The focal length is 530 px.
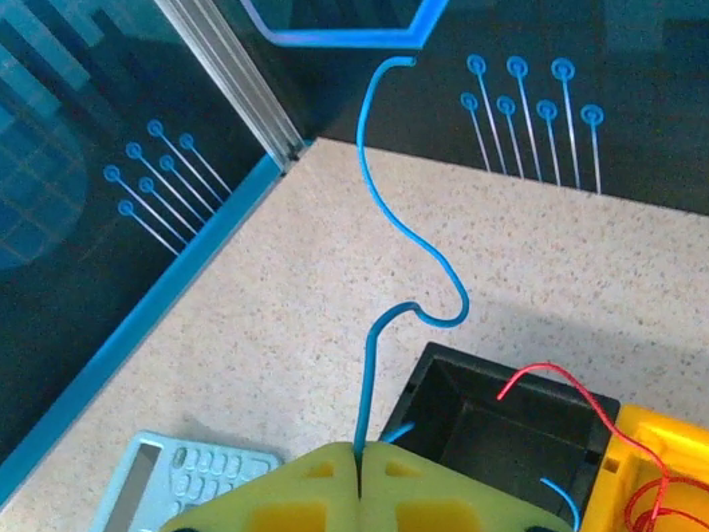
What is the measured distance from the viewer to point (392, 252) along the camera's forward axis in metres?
0.52

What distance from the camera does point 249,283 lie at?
0.58 metres

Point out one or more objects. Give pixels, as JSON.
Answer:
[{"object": "blue cable", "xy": [366, 378]}]

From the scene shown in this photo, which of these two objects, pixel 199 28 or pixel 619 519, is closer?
pixel 619 519

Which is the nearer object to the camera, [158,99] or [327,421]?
[327,421]

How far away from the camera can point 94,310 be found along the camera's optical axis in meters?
0.62

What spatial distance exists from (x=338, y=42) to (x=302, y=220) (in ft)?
0.64

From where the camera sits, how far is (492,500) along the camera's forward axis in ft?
0.22

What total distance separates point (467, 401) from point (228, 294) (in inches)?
12.15

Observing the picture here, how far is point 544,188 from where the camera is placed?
0.48m

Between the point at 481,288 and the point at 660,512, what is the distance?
0.694 ft

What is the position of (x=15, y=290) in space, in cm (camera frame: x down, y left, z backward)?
(2.6, 36.4, -55.7)

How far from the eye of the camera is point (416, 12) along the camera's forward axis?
1.389 ft

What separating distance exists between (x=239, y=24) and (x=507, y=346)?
459 millimetres

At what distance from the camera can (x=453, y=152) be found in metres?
0.54

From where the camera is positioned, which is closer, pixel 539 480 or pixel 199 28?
pixel 539 480

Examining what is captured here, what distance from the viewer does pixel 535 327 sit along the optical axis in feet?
1.33

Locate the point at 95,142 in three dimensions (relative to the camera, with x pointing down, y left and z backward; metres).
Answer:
(-0.135, 0.284, -0.574)
